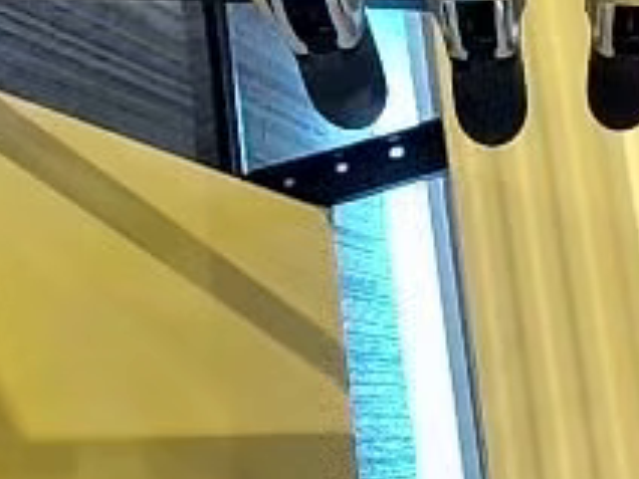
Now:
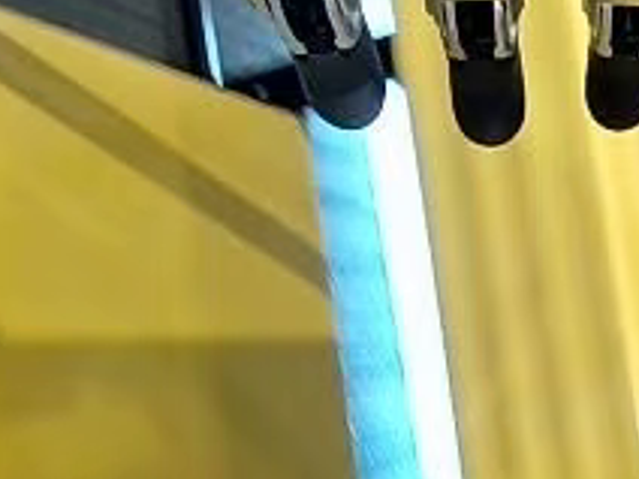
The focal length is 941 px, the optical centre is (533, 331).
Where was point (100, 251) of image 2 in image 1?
[122, 344]
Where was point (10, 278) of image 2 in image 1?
[33, 372]
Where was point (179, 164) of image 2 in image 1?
[202, 257]
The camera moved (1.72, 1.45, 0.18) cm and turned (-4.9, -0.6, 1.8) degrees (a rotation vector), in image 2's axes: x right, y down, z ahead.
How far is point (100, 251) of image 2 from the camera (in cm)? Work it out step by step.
In image 1: (122, 344)
Lens distortion: small
Without the rotation = (122, 344) rotated by (4.9, 0.6, -1.8) degrees = (132, 276)
Parallax in x = 132 − 100 = 32 px
Pixels from centre = 132 − 533 = -401 px
Depth = (focal length × move right − pixels from centre × move ahead) / parallax = (941 × 1.72 − (-401) × 0.18) / 32 = (1618.52 − (-72.18)) / 32 = 1690.7 / 32 = 52.8 cm
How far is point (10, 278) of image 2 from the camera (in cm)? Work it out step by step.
In image 1: (33, 372)
Lens distortion: small
Without the rotation = (33, 372) rotated by (4.9, 0.6, -1.8) degrees = (46, 307)
Parallax in x = 46 − 10 = 36 px
Pixels from centre = 46 − 533 = -487 px
Depth = (focal length × move right − pixels from centre × move ahead) / parallax = (941 × 1.72 − (-487) × 0.18) / 36 = (1618.52 − (-87.66)) / 36 = 1706.18 / 36 = 47.4 cm
